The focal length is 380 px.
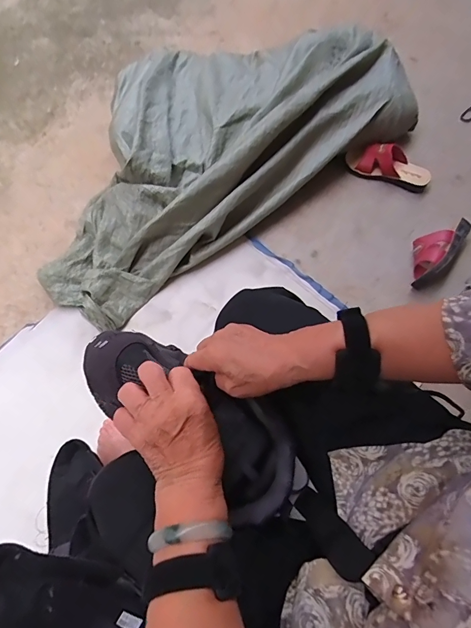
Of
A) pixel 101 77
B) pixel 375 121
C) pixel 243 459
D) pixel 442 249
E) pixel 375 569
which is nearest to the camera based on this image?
pixel 375 569

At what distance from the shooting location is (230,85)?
105.2cm

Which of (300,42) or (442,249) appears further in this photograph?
(300,42)

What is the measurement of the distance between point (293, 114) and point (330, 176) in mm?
211

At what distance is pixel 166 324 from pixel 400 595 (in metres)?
0.767

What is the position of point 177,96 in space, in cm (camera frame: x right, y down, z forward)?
(-15.4, -57.8, 101.1)

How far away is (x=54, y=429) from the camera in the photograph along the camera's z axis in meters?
0.842

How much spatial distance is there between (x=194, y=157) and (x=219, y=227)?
0.209 metres

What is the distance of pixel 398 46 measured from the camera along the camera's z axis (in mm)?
1316

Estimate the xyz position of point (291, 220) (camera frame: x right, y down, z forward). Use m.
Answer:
(0.152, -0.253, 1.026)

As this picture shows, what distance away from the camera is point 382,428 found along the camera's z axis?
0.395 meters

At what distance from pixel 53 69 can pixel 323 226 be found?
111.9 centimetres

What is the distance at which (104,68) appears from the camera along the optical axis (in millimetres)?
1330

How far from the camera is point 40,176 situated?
1131mm

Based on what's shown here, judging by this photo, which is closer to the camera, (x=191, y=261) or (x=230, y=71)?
(x=191, y=261)

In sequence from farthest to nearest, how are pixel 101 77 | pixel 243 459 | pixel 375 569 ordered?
1. pixel 101 77
2. pixel 243 459
3. pixel 375 569

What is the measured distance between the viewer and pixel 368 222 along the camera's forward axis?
1.029m

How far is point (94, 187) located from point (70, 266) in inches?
10.71

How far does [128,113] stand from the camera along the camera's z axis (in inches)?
36.85

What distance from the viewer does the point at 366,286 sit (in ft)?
3.108

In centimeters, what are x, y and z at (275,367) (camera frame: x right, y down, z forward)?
(3.5, 4.8, 33.3)

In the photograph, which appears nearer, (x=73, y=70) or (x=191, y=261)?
(x=191, y=261)

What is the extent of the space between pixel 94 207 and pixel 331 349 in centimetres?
83.6
